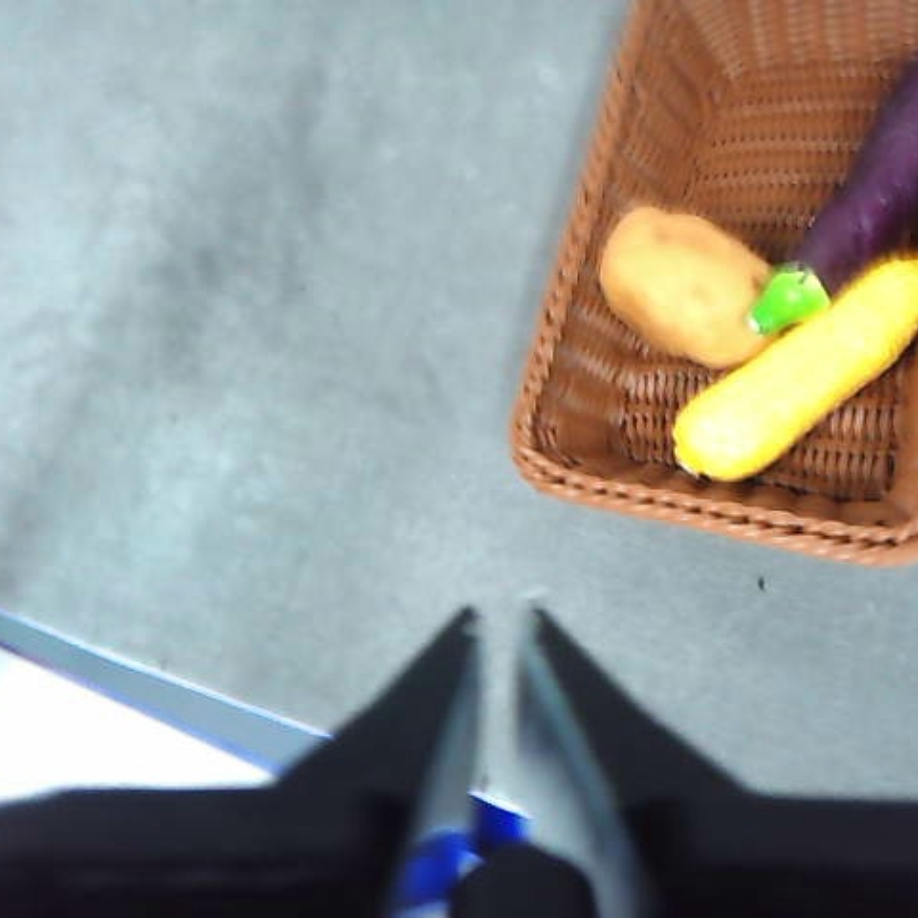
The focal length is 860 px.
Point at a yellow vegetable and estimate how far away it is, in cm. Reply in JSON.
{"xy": [741, 421], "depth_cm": 36.2}
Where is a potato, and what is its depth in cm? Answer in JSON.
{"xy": [681, 282], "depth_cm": 37.2}
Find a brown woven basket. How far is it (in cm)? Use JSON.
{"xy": [737, 113], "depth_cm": 45.6}
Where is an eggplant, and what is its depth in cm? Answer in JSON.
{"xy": [911, 161], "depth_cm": 36.3}
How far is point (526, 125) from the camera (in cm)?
51.8
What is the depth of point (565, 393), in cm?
40.5
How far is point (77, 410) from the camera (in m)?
0.597
